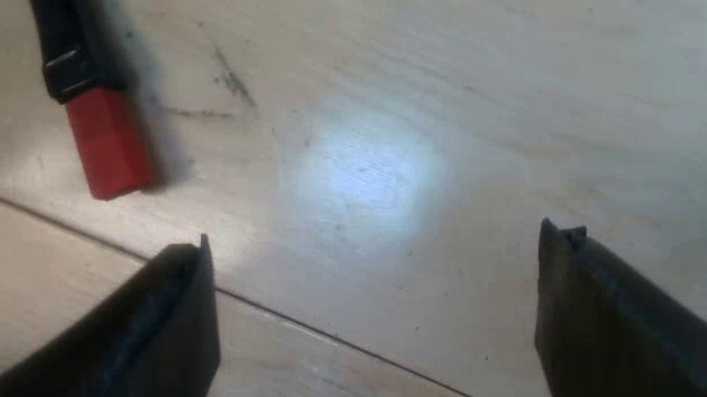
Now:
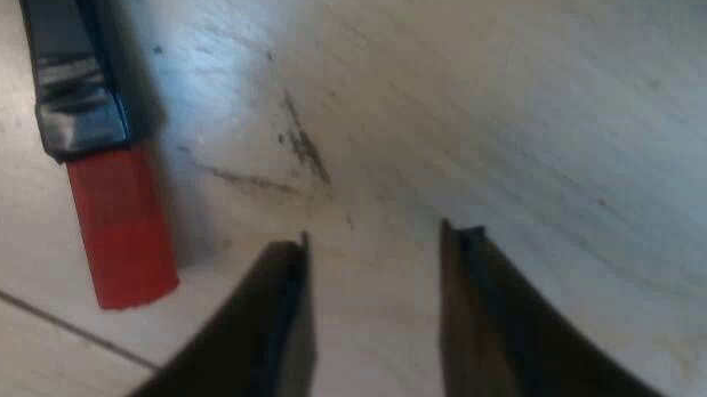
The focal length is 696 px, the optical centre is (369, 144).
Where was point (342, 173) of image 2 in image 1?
[262, 97]
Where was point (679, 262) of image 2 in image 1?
[540, 122]
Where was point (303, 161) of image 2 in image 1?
[234, 94]
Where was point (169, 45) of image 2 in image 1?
[136, 30]
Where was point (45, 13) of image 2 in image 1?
[48, 13]
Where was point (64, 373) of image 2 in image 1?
[90, 276]
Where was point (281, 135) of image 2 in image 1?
[216, 77]
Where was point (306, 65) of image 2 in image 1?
[226, 25]
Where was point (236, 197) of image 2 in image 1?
[192, 128]
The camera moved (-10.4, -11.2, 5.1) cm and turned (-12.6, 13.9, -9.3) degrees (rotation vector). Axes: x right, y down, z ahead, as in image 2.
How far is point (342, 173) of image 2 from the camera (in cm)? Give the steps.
In image 1: (262, 97)
Lens distortion: small
Without the rotation = (262, 97) rotated by (12.6, -13.9, 9.3) degrees = (93, -105)
Parallax in y = -105 - 173 = -278 px
Pixels from centre = -105 - 144 = -249 px
Depth = (focal length * move down - pixels from centre * move ahead) / parallax = (696 * (-11.2) - (-249) * 5.1) / (-278) = (-7795.2 - (-1269.9)) / (-278) = -6525.3 / (-278) = 23.5 cm
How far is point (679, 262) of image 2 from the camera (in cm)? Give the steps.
In image 1: (540, 122)
Lens distortion: small
Without the rotation = (540, 122) rotated by (12.6, -13.9, 9.3) degrees = (384, -17)
Parallax in x = 384 - 679 = -295 px
Pixels from centre = 384 - 369 = 15 px
Depth = (focal length * move right - pixels from centre * move ahead) / parallax = (696 * (-10.4) - 15 * 5.1) / (-295) = (-7238.4 - 76.5) / (-295) = -7314.9 / (-295) = 24.8 cm
